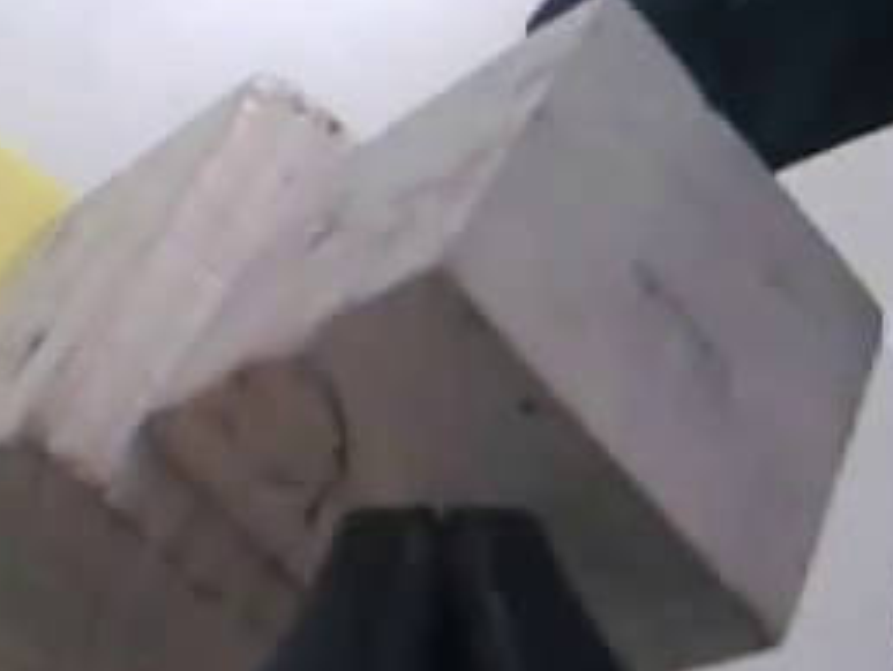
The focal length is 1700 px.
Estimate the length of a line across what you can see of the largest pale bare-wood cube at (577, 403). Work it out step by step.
Actual size: about 5.4 cm
Edge pixels: (335, 172), (791, 607)
Size in pixels = sqrt((791 - 335)^2 + (607 - 172)^2) = 630 px
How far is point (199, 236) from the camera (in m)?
0.16
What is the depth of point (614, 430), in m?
0.12
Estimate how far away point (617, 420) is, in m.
0.12
